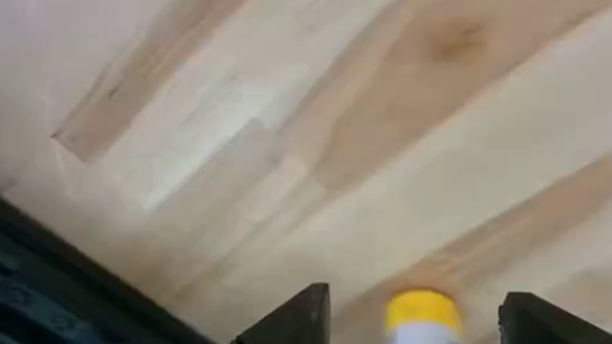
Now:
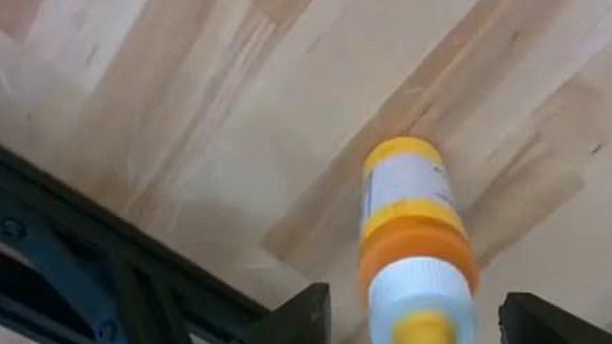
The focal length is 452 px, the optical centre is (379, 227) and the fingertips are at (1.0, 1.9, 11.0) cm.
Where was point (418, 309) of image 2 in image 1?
out of view
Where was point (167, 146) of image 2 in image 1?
[207, 263]
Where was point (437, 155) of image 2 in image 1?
[455, 314]
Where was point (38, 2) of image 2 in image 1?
[113, 139]
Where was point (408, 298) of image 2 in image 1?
out of view
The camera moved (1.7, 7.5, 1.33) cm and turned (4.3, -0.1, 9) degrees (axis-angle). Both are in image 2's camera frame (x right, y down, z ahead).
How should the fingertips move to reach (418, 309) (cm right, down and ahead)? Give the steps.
In image 1: out of view, so can't triangulate
Depth by eye ≈ 10.6 cm
Right of the camera = (x - centre x) · depth / focal length = (418 - 379) · 10.6 / 452 = 0.9 cm
Down from the camera = (y - centre y) · depth / focal length = (309 - 227) · 10.6 / 452 = 1.9 cm
Offset = (right, down, depth) - fingertips = (0.9, 1.9, 10.6) - (1.0, 1.9, 11.0) = (-0.1, 0.0, -0.4) cm
Between the fingers? yes
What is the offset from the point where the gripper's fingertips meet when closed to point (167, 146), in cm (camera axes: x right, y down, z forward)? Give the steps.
In image 1: (207, 263)
Lens distortion: small
Corrected for the turn = (207, 263) rotated by (-4.3, 0.1, -9) degrees = (217, 324)
Disparity in y = 324 - 146 = 178 px
Pixels from centre = 324 - 227 = 97 px
Depth = (focal length · move down - pixels from centre · move ahead) / disparity = (452 · 7.5 - 97 · 1.33) / 178 = (3390 - 129.01) / 178 = 3260.99 / 178 = 18.3 cm
Right of the camera = (x - centre x) · depth / focal length = (167 - 379) · 18.3 / 452 = -8.6 cm
Down from the camera = (y - centre y) · depth / focal length = (146 - 227) · 18.3 / 452 = -3.3 cm
Offset = (right, down, depth) - fingertips = (-8.6, -3.3, 18.3) - (1.0, 1.9, 11.0) = (-9.6, -5.2, 7.3) cm
Between the fingers? no
